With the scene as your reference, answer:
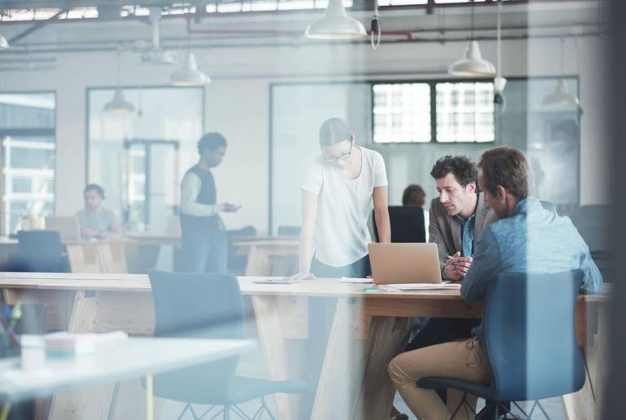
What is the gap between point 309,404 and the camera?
152 inches

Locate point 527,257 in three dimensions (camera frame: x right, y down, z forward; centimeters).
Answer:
(73, 16, 309)

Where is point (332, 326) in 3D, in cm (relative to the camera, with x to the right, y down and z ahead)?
(8, 47, 360)

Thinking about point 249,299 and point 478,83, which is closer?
point 249,299

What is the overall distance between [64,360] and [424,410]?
1651mm

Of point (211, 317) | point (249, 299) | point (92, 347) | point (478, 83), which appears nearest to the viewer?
point (92, 347)

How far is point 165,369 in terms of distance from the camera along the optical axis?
6.70ft

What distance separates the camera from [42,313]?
292 centimetres

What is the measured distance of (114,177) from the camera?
12.6 meters

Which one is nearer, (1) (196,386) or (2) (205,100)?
(1) (196,386)

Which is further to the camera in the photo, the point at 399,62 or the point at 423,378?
the point at 399,62

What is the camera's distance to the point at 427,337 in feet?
12.8

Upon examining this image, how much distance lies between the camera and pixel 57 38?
41.2 ft

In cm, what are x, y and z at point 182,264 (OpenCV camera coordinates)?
(-96, 40, 665)

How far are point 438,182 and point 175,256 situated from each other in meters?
7.22

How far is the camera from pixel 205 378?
3045 millimetres

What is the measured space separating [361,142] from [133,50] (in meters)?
3.27

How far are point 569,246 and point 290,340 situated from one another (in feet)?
4.06

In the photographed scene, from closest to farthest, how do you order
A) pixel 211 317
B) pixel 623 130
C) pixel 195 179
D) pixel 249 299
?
pixel 623 130 → pixel 211 317 → pixel 249 299 → pixel 195 179

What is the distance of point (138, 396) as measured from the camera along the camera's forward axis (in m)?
4.29

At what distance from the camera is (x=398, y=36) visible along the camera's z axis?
37.3 feet

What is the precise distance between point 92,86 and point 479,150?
5485 millimetres

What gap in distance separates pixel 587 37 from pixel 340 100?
10.5 meters
